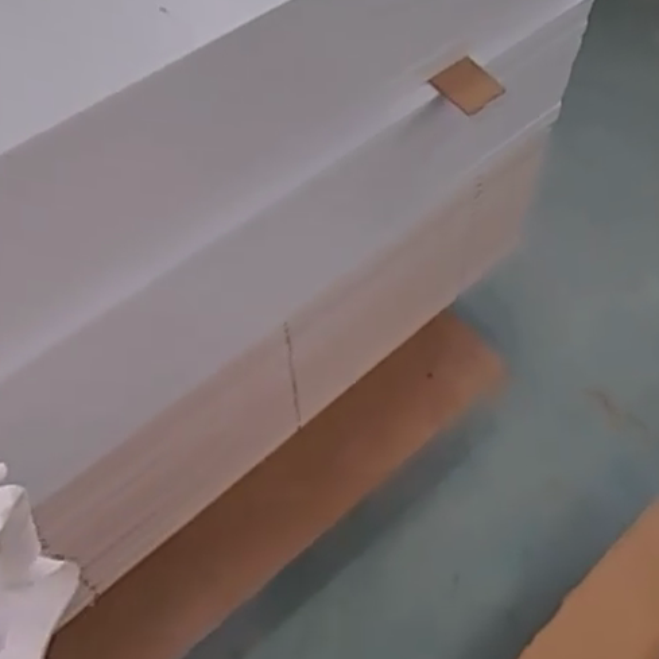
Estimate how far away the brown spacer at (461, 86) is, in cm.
85.2
